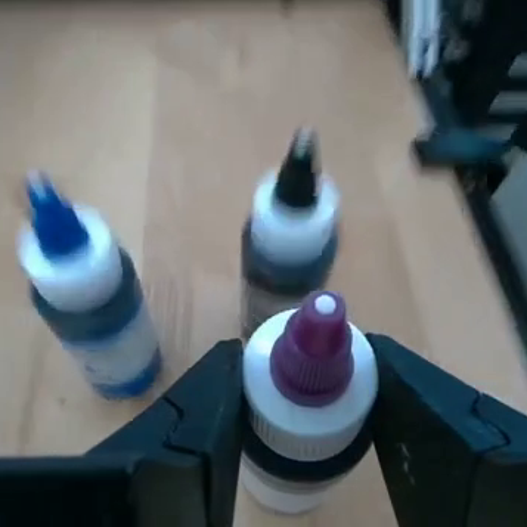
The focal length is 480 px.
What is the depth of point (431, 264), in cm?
25.8
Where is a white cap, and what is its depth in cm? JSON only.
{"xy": [287, 437], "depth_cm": 8.6}
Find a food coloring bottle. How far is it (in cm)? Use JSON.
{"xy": [312, 369], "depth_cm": 8.0}
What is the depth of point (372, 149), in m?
0.306
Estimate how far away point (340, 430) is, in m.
0.085
